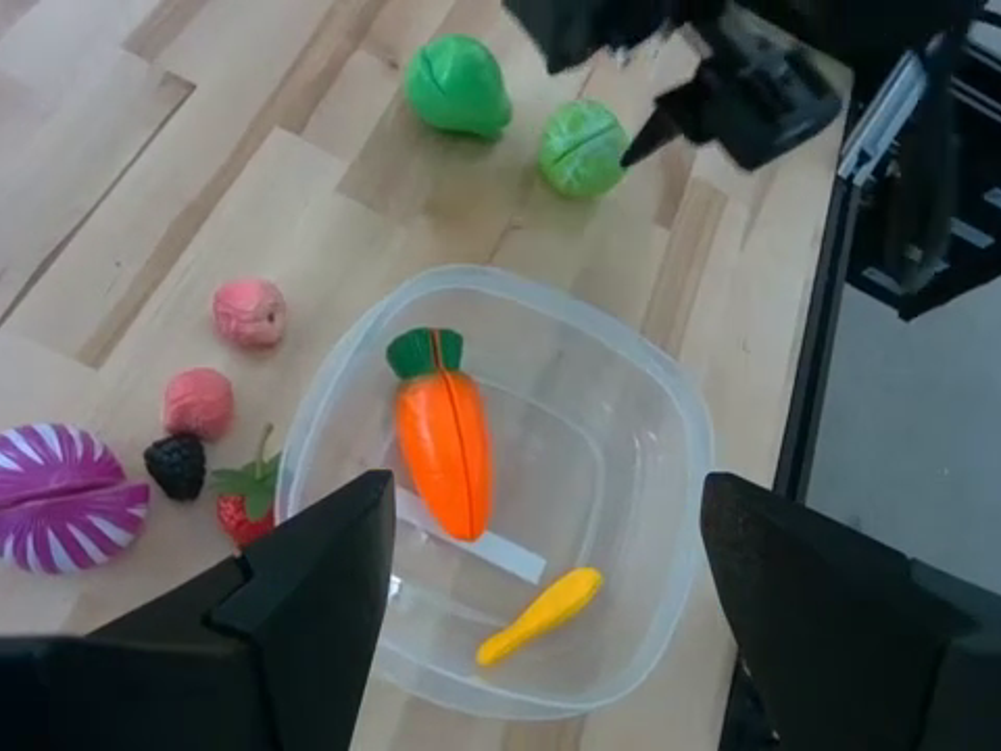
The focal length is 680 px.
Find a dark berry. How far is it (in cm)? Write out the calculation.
Position in the image: (176, 468)
Edges: (175, 434), (175, 499)
Apparent span = 499 - 434 = 65 px
Actual span ≈ 2.6 cm
Depth = focal length * actual span / apparent span = 680 * 2.6 / 65 = 27.2 cm
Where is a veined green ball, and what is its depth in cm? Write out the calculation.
Position in the image: (587, 144)
Edges: (576, 196), (590, 101)
Apparent span = sqrt((590 - 576)^2 + (196 - 101)^2) = 96 px
Actual span ≈ 5.3 cm
Depth = focal length * actual span / apparent span = 680 * 5.3 / 96 = 37.5 cm
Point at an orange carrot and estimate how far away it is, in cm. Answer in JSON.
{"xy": [445, 443], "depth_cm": 27.7}
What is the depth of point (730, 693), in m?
0.313
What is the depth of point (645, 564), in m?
0.323
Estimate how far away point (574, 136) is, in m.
0.362
